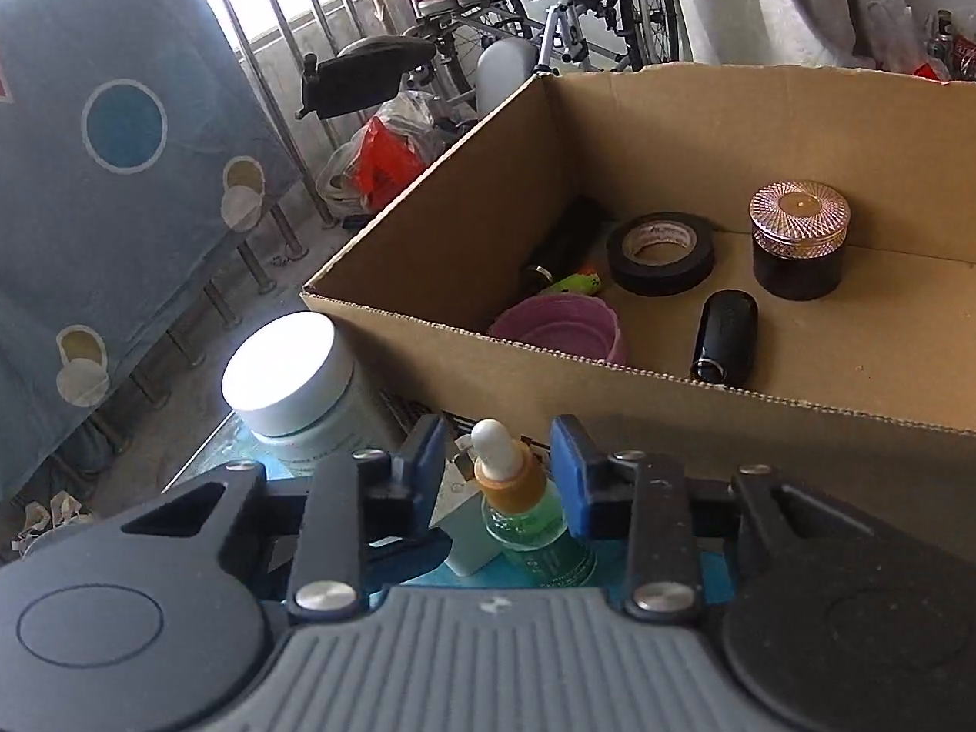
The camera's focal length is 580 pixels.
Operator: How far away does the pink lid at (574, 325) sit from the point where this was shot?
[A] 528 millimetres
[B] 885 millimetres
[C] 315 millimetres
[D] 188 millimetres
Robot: [C] 315 millimetres
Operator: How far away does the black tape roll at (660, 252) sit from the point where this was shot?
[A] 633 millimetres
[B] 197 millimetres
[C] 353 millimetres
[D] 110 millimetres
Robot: [C] 353 millimetres
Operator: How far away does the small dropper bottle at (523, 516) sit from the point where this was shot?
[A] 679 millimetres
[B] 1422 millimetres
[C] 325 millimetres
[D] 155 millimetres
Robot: [D] 155 millimetres
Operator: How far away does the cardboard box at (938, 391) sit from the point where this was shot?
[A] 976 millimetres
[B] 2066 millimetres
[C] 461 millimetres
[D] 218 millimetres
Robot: [D] 218 millimetres
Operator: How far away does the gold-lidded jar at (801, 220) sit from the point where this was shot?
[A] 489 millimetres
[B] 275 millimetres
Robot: [B] 275 millimetres
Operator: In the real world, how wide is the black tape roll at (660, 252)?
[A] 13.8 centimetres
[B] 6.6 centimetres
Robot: [B] 6.6 centimetres
